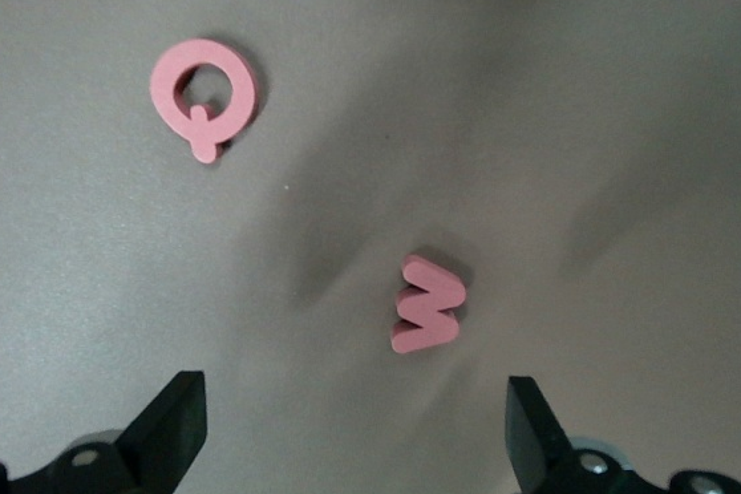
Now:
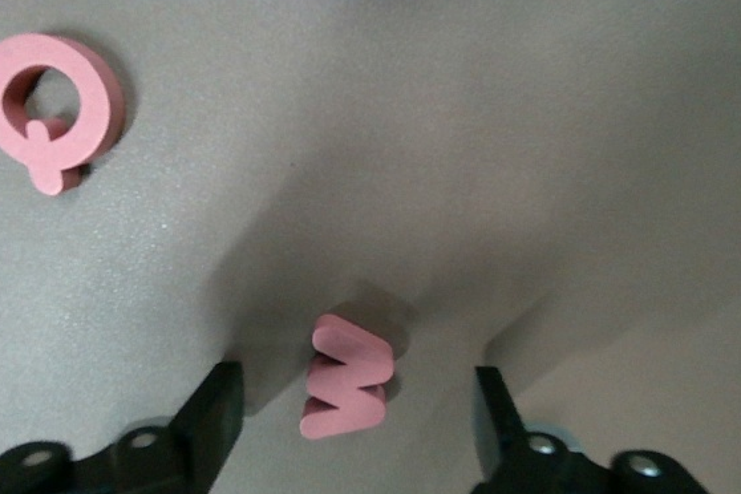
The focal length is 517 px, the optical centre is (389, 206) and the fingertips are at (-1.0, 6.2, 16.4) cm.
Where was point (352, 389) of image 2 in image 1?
[433, 312]
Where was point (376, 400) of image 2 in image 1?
[452, 320]
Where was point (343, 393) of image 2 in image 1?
[426, 315]
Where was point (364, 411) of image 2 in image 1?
[442, 329]
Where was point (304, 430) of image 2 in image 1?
[395, 347]
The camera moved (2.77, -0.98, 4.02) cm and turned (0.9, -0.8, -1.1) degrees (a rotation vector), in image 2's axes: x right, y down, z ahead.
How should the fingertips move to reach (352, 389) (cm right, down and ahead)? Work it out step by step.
Match in image 1: (433, 312)
Lens distortion: small
Corrected for the turn = (433, 312) rotated by (-0.9, 0.8, 1.1) degrees = (438, 322)
Disparity in x = 438 - 352 = 86 px
Pixels from centre = 438 - 389 = 49 px
Depth = (focal length · move right - pixels from centre · move ahead) / disparity = (517 · 2.77 - 49 · 4.02) / 86 = (1432.09 - 196.98) / 86 = 1235.11 / 86 = 14.4 cm
Right of the camera = (x - centre x) · depth / focal length = (352 - 389) · 14.4 / 517 = -1.0 cm
Down from the camera = (y - centre y) · depth / focal length = (389 - 206) · 14.4 / 517 = 5.1 cm
Offset = (right, down, depth) - fingertips = (-1.0, 5.1, 14.4) - (-1.0, 6.2, 16.4) = (0.0, -1.1, -2.0) cm
Between the fingers? maybe
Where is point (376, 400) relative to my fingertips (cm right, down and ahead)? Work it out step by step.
Match in image 1: (452, 320)
Lens distortion: small
Corrected for the turn = (452, 320) rotated by (-0.9, 0.8, 1.1) degrees = (457, 330)
Disparity in x = 457 - 376 = 81 px
Pixels from centre = 457 - 389 = 68 px
Depth = (focal length · move right - pixels from centre · move ahead) / disparity = (517 · 2.77 - 68 · 4.02) / 81 = (1432.09 - 273.36) / 81 = 1158.73 / 81 = 14.3 cm
Right of the camera = (x - centre x) · depth / focal length = (376 - 389) · 14.3 / 517 = -0.4 cm
Down from the camera = (y - centre y) · depth / focal length = (400 - 206) · 14.3 / 517 = 5.4 cm
Offset = (right, down, depth) - fingertips = (-0.4, 5.4, 14.3) - (-1.0, 6.2, 16.4) = (0.6, -0.8, -2.1) cm
Between the fingers? yes
